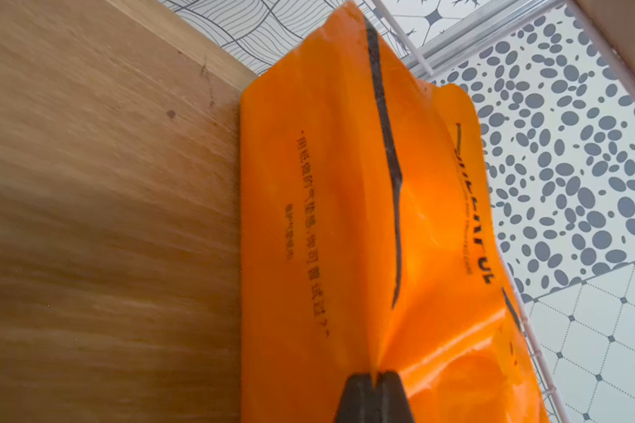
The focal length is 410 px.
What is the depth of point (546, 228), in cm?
48.9
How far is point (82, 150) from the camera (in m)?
0.11
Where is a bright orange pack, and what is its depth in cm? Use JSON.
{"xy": [376, 283], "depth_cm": 10.1}
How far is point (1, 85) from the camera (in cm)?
10.0
